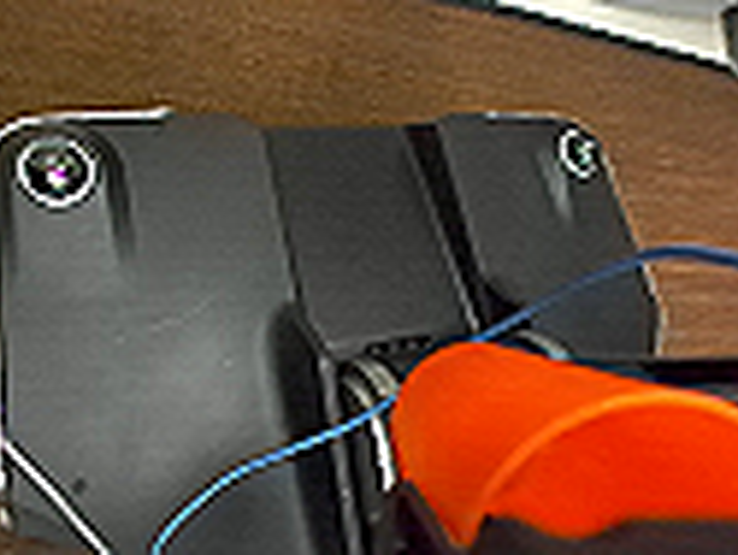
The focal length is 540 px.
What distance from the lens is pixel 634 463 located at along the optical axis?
0.550ft

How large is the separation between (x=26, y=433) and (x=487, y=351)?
0.32m

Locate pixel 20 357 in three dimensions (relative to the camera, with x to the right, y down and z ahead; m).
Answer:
(-0.242, 0.056, 0.356)

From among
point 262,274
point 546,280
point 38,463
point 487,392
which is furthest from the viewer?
point 546,280

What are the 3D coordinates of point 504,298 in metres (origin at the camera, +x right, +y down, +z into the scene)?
(0.133, 0.020, 0.539)

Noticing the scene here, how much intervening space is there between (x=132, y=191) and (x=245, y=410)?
7.72 inches

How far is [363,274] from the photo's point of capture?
51.7 centimetres

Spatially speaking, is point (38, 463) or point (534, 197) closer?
point (38, 463)

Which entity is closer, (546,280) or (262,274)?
(262,274)

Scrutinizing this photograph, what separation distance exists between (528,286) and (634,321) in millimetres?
145

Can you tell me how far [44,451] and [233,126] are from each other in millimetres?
299

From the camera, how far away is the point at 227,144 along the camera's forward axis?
46.5 centimetres

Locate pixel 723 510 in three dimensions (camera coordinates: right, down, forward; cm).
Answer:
(9.3, 6.1, 14.8)

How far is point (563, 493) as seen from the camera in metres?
0.18

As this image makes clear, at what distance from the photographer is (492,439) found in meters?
0.13

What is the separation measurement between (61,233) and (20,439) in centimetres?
14.9

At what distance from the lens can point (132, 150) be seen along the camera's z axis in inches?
16.89

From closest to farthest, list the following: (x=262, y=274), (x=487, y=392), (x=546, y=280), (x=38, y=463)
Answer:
(x=487, y=392) → (x=38, y=463) → (x=262, y=274) → (x=546, y=280)

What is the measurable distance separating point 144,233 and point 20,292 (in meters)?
0.10

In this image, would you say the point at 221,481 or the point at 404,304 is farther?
the point at 404,304

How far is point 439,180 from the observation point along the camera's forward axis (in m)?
0.57

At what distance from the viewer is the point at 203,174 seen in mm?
448

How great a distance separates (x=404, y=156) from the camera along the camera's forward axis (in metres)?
0.59
